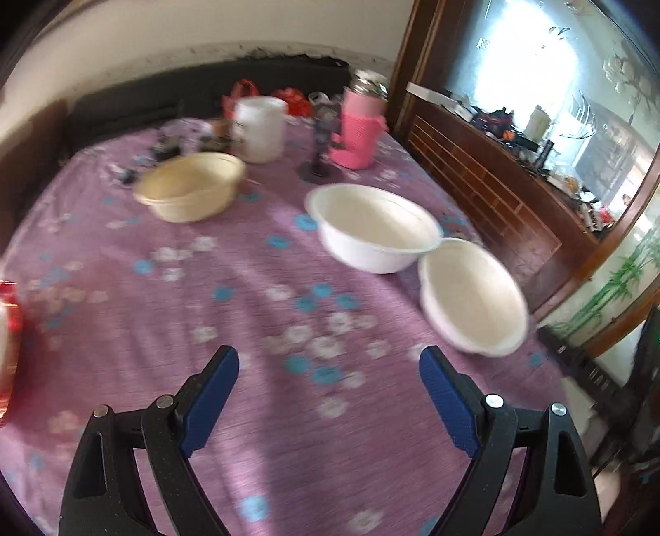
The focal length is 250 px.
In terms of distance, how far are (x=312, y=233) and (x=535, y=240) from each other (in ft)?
2.776

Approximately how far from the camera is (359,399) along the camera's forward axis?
20.0cm

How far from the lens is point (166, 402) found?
6.6 centimetres

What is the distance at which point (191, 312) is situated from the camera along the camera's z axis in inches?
8.47

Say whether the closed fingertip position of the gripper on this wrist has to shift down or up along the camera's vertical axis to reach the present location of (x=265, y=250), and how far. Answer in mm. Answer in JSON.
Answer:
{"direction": "up", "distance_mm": 66}

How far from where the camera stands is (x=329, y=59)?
1137 mm

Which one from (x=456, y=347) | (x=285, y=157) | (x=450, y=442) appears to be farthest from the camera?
(x=285, y=157)

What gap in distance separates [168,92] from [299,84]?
2.416ft

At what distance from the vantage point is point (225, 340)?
207mm

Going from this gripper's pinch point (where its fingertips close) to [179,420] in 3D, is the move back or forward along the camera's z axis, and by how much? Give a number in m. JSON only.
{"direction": "back", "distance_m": 0.070}

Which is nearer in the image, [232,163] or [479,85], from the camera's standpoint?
[232,163]

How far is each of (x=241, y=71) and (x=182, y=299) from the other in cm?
139.7

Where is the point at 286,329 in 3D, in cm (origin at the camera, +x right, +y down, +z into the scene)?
(-4.0, 4.7, 22.7)

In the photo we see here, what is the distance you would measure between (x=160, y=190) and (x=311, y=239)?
0.227 m

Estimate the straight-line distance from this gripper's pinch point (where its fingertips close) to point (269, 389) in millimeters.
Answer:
95

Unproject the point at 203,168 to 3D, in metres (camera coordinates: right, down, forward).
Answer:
(-0.186, -0.162, 0.317)

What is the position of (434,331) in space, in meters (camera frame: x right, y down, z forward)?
(0.112, 0.057, 0.251)

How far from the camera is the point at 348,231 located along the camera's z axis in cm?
30.7

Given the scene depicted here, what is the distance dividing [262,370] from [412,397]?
0.137 meters

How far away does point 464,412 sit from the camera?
6.7cm

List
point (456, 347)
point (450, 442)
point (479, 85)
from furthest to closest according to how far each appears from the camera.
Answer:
point (479, 85) → point (456, 347) → point (450, 442)

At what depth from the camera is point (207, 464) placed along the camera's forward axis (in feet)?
0.450

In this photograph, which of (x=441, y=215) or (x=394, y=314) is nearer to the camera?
(x=394, y=314)

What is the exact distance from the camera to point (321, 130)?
1.146 feet

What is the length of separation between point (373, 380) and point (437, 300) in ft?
0.301

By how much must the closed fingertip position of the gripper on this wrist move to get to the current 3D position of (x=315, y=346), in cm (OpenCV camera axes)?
(-1.3, 2.7, 9.2)

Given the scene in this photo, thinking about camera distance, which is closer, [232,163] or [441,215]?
[232,163]
